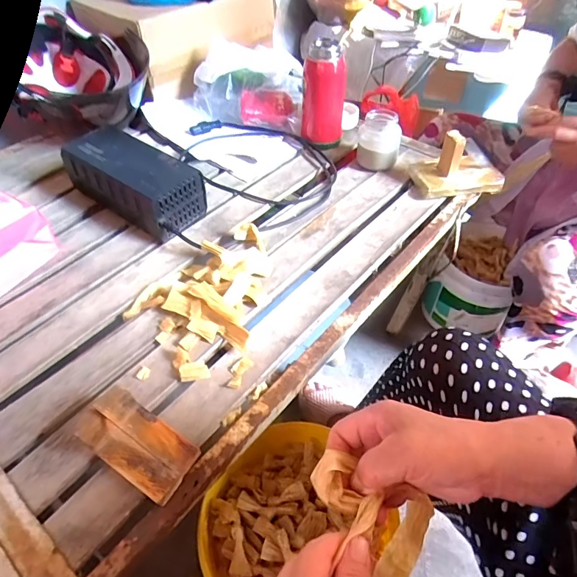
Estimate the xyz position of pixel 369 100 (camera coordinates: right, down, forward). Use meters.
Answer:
(0.207, -0.480, 1.060)

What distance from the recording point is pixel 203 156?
805 mm

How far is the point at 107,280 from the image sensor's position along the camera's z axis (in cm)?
60.7

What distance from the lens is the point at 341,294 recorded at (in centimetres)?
59.0

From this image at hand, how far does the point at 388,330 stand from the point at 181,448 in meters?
0.688

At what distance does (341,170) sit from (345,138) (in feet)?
0.387

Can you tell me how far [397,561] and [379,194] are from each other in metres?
0.547

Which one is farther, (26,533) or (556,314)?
(556,314)

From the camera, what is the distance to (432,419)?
0.932 ft

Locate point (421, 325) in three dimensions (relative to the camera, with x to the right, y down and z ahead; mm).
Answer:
(342, 96, 1069)

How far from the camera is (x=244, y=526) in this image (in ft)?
1.815

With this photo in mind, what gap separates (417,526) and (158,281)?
1.454 feet

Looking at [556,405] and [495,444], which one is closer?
[495,444]

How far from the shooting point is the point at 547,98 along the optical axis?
743 mm

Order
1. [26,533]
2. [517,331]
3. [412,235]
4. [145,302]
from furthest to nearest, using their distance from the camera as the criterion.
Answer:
[517,331] → [412,235] → [145,302] → [26,533]

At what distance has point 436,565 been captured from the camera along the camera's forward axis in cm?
70.3

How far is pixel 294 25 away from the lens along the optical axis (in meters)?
1.309

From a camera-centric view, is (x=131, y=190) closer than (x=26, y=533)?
No

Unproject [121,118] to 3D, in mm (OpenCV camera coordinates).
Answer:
(-323, -329, 806)

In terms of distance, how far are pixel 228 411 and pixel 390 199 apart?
0.463 m

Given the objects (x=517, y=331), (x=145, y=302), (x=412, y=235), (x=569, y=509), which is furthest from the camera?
(x=517, y=331)

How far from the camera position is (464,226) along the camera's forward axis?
104.7 cm

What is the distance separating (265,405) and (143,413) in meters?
0.136
